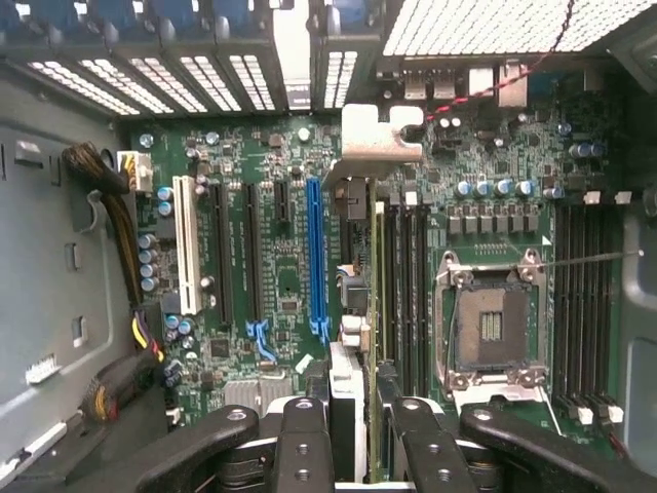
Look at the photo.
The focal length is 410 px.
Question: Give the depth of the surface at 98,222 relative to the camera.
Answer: The depth is 21.7 cm.

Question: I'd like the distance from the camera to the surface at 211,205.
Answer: I'd estimate 25.1 cm.

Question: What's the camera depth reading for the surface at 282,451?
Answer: Maybe 8.3 cm.

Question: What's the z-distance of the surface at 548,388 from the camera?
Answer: Its depth is about 27.8 cm.

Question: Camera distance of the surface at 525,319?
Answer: Approximately 27.1 cm.

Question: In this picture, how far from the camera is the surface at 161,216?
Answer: 25.6 cm from the camera.

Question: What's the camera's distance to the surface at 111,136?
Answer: I'd say 24.5 cm.

